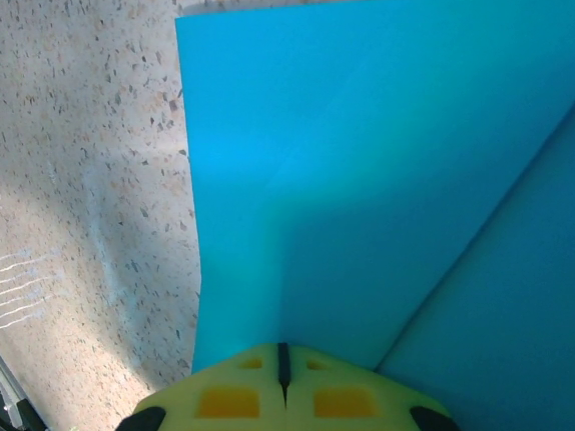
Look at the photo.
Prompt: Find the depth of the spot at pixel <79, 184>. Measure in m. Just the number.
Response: 0.15

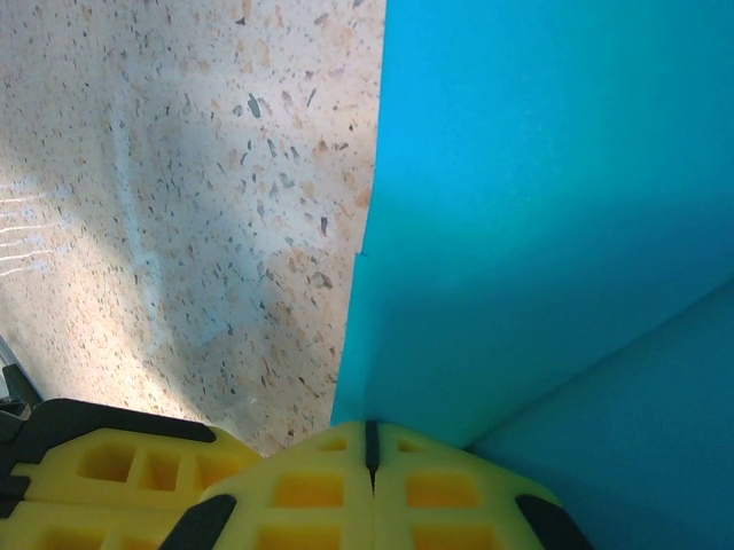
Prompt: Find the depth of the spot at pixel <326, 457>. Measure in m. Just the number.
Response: 0.07

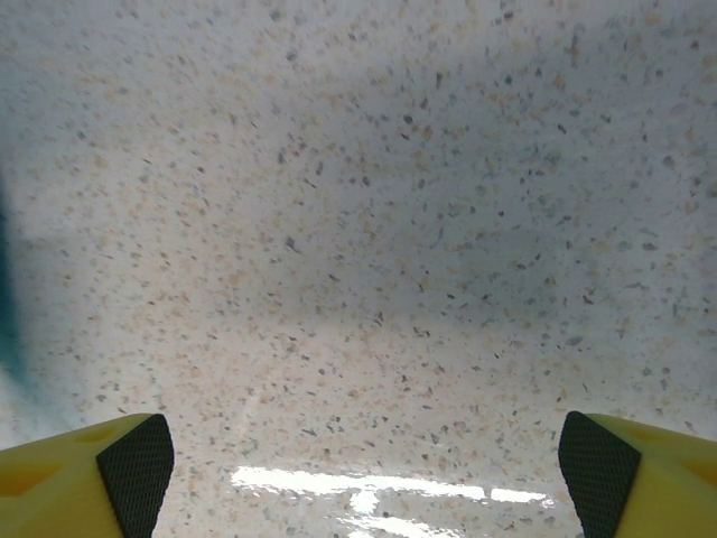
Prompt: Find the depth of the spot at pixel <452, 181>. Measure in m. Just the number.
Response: 0.14

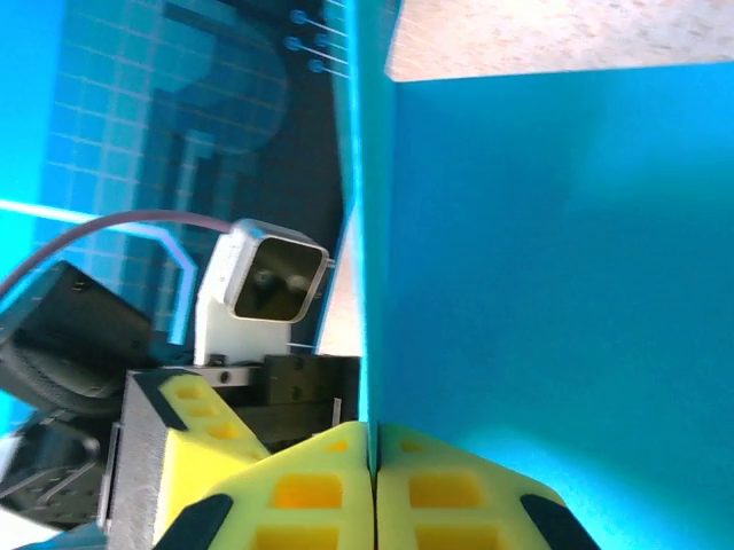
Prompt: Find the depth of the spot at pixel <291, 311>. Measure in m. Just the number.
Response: 0.23

